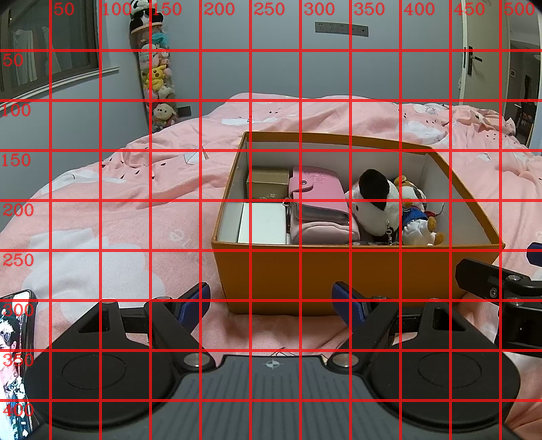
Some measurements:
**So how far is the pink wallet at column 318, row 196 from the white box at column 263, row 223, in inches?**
3.1 in

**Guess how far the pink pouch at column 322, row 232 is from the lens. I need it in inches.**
11.9 in

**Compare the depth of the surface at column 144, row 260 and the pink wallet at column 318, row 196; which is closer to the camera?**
the surface at column 144, row 260

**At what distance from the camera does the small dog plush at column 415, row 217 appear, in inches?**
12.1 in

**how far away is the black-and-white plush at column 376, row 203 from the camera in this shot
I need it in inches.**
11.3 in

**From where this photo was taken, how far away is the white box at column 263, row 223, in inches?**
12.8 in

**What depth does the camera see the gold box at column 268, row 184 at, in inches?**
13.5 in

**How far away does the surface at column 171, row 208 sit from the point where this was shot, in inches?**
10.8 in

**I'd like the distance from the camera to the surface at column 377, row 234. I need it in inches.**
12.1 in

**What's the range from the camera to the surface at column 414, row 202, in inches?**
12.6 in

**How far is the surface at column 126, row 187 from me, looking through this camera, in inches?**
12.8 in

